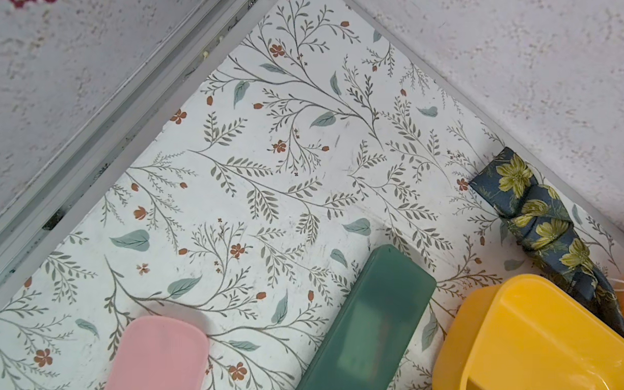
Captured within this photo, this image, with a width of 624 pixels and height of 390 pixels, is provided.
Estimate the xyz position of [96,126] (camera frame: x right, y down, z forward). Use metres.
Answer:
(-0.228, -0.066, 0.365)

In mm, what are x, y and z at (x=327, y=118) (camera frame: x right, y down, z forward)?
(16, -76, 389)

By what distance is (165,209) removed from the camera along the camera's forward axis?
1.054ft

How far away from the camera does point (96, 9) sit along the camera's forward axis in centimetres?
31.4

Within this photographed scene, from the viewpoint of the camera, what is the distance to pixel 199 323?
30.1 centimetres

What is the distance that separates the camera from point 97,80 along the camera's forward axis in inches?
14.04

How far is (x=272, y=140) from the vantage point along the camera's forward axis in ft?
1.203

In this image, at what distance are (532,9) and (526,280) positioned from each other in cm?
24.9

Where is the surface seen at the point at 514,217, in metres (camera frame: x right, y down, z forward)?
(0.224, 0.026, 0.384)

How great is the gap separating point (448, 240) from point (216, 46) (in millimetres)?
331

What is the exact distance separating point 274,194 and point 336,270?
0.097 metres

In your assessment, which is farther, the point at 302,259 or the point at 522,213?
the point at 522,213

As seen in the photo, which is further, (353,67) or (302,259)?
(353,67)

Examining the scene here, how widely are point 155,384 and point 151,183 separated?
168mm

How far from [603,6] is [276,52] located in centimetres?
30.9

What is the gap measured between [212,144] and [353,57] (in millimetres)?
193

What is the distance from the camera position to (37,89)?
300 mm

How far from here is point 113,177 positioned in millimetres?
323

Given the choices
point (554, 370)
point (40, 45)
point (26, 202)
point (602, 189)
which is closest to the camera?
point (40, 45)

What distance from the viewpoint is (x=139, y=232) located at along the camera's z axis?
1.018ft

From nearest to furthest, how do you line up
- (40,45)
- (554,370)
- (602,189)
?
1. (40,45)
2. (554,370)
3. (602,189)

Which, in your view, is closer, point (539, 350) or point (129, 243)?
point (129, 243)

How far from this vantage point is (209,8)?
16.95 inches
